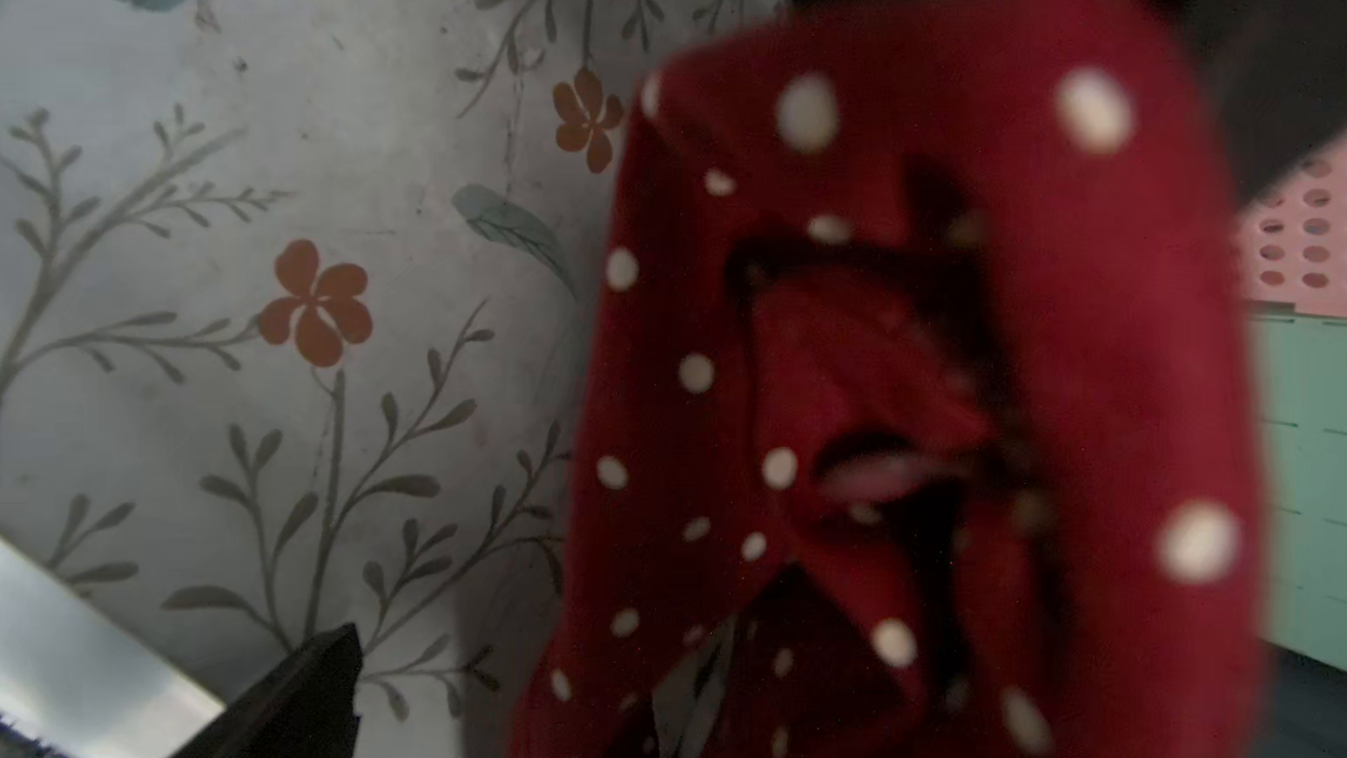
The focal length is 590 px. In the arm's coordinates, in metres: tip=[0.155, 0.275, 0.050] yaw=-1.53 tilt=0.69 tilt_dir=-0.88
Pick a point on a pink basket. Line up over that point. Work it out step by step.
Pink basket: at (1333, 234)
Where the gripper would land: (545, 563)
Error right in the image ≈ 0.404 m
Error up in the image ≈ 0.087 m
Image right, in the arm's axes = (cos(yaw), sin(yaw)) = (cos(-1.53), sin(-1.53)) = (0.041, -0.999)
Image up, in the arm's axes = (-sin(yaw), cos(yaw)) = (0.999, 0.041)
Move = error right × image right + error up × image up = 0.404 × (0.041, -0.999) + 0.087 × (0.999, 0.041) = (0.103, -0.400) m
New position = tip + move = (0.155, 0.275) + (0.103, -0.400) = (0.258, -0.125) m
Length of the move = √(0.103² + (-0.400)²) = 0.413 m
Lined up before the move (within 0.02 m)? 0.413 ≥ 0.02, so no
